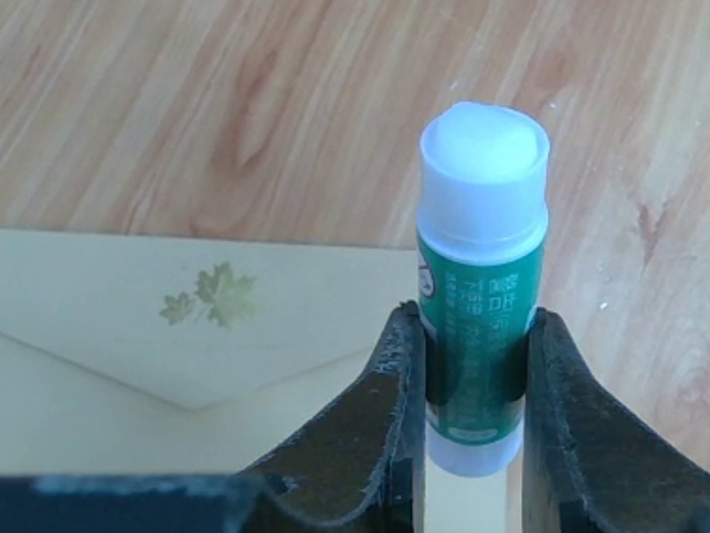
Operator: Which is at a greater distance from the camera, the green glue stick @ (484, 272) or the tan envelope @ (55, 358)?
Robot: tan envelope
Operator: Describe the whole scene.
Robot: A dark gripper holds a green glue stick with a pale cap and base above a light wood-grain surface. A cream envelope with a small green leaf design lies on the surface to the left.
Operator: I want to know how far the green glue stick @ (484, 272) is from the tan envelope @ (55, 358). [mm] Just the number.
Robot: 216
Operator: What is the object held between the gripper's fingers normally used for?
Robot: It is a glue stick, normally used for sticking paper and other light materials together.
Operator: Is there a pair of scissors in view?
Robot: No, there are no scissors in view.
